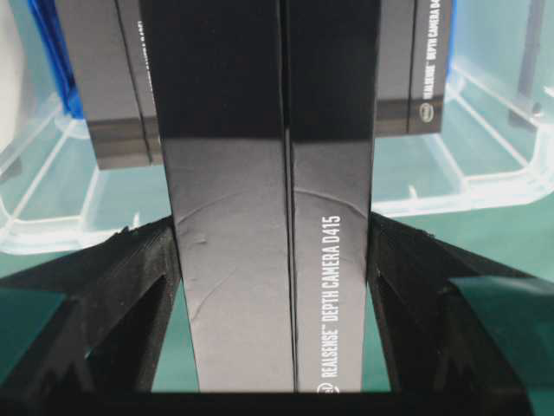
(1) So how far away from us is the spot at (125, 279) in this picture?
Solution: 125 millimeters.
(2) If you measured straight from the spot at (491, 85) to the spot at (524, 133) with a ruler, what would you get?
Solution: 54 millimeters.
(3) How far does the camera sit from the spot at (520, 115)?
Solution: 317 millimeters.
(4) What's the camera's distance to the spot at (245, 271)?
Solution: 160 millimeters.
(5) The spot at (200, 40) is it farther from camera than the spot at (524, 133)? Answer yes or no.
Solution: No.
